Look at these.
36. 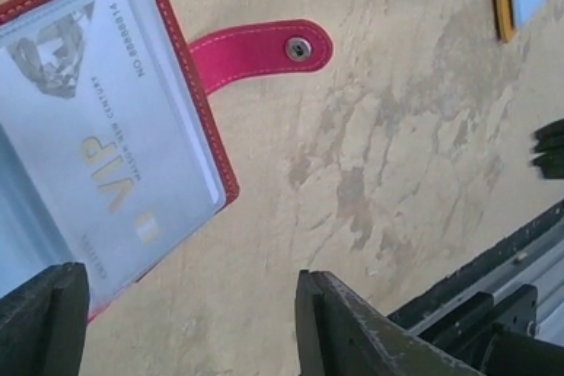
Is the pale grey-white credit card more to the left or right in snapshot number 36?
left
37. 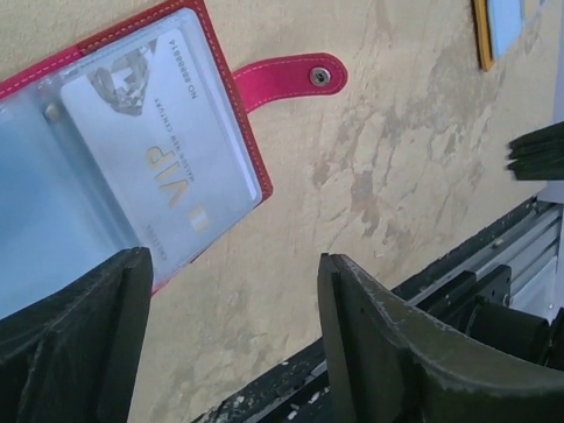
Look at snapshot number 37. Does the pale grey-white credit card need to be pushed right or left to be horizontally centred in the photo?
right
